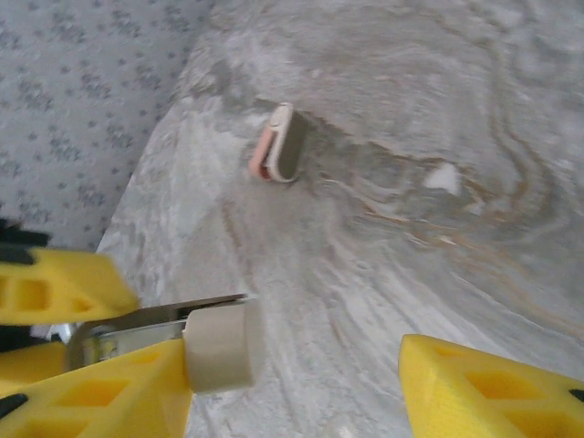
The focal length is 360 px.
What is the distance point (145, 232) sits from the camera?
48.3 centimetres

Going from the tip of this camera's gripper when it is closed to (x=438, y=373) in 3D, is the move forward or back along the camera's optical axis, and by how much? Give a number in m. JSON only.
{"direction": "back", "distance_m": 0.022}

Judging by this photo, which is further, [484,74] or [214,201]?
[214,201]

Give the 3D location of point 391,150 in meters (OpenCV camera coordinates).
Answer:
(0.066, -0.047, 0.241)

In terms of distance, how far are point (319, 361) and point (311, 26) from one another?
32.0 cm

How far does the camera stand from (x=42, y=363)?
0.137 metres

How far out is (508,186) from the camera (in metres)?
0.181

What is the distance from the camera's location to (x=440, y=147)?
216mm

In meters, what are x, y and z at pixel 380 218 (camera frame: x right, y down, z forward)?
(0.056, -0.001, 0.229)

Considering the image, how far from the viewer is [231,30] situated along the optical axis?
507 millimetres

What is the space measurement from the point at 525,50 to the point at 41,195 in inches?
26.13

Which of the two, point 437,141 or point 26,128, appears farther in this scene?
point 26,128

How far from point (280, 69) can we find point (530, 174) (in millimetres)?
277

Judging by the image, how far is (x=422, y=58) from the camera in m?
0.248

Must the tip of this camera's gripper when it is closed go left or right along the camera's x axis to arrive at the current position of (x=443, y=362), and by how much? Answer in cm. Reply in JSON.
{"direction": "right", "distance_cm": 3.0}

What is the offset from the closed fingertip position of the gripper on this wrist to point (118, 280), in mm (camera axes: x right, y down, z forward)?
(-71, -11, 47)

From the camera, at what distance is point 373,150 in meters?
0.251

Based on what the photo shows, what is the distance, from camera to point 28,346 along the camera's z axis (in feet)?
0.537

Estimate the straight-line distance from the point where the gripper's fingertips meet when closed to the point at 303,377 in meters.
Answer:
0.151

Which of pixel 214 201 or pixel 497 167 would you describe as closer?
pixel 497 167

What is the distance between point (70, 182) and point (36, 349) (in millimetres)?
526

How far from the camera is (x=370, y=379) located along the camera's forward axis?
19.9cm

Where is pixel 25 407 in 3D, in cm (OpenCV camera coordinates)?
(-4.6, 3.3, 6.1)

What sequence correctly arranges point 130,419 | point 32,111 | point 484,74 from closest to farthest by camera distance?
point 130,419
point 484,74
point 32,111

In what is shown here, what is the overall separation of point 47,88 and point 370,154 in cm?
54.8

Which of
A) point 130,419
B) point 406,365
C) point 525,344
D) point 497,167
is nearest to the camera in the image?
point 130,419

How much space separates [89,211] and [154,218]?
23.1 centimetres
